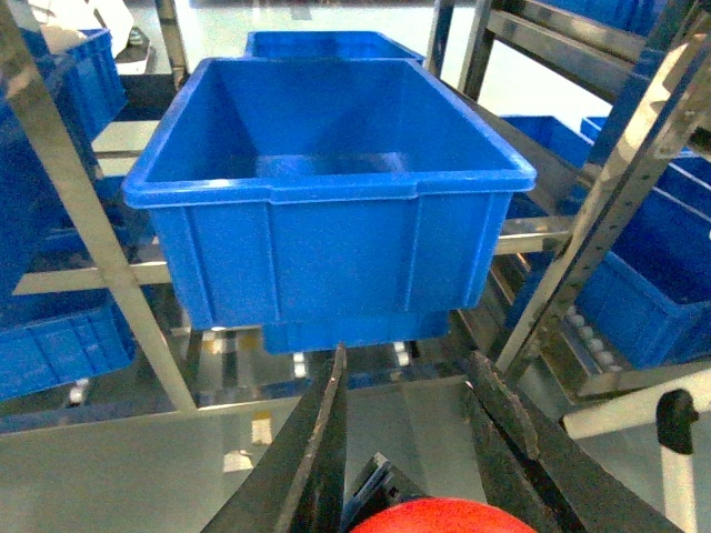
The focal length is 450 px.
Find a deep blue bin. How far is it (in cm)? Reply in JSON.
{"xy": [333, 210], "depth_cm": 38.4}
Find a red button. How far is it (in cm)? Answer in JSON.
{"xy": [438, 518], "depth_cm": 6.3}
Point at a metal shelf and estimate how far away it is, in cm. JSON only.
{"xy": [88, 222], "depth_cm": 48.7}
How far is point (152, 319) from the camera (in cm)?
62.9
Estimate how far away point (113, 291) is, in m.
0.57
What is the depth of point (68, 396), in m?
0.85
